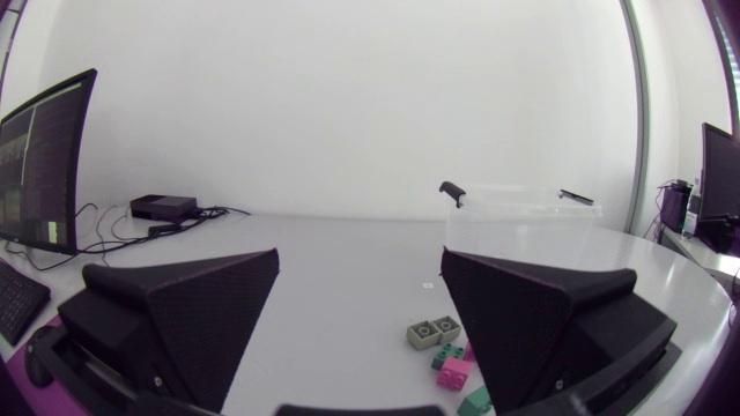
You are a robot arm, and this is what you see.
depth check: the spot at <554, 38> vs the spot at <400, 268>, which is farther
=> spot at <554, 38>
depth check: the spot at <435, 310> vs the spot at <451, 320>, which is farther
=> spot at <435, 310>
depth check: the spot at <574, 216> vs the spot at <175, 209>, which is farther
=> spot at <175, 209>
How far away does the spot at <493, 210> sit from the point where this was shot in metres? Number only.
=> 0.314
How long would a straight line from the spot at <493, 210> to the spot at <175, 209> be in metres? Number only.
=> 0.795
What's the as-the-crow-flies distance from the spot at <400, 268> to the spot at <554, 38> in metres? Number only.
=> 1.028
